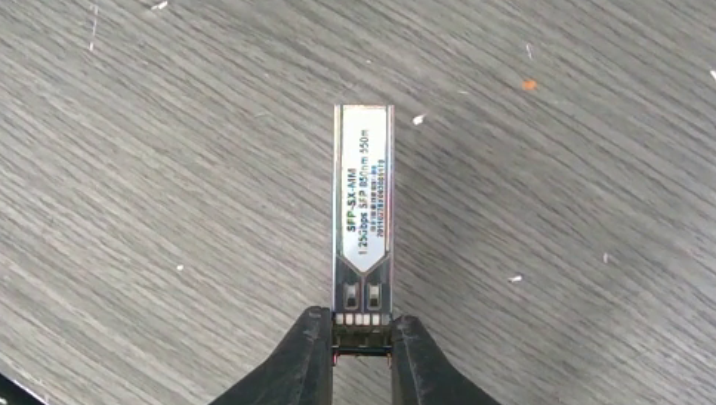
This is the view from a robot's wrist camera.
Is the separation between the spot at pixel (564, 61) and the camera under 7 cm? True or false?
false
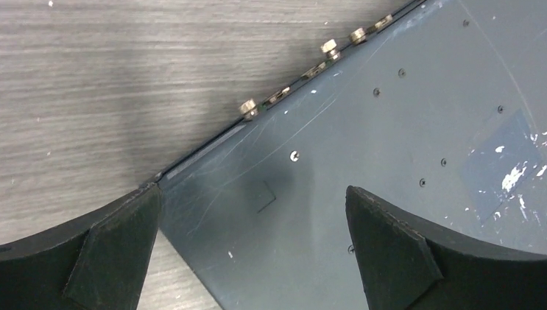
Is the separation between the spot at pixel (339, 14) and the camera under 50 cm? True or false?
true
